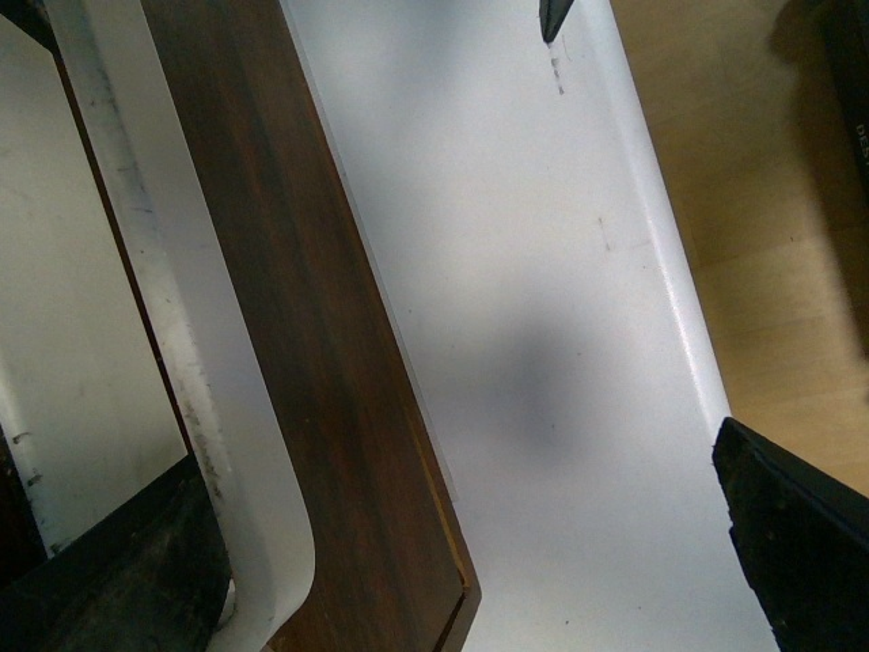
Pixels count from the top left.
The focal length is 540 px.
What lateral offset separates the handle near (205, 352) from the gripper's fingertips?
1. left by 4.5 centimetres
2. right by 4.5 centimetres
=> 1
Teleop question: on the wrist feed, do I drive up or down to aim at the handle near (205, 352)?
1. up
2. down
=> 1
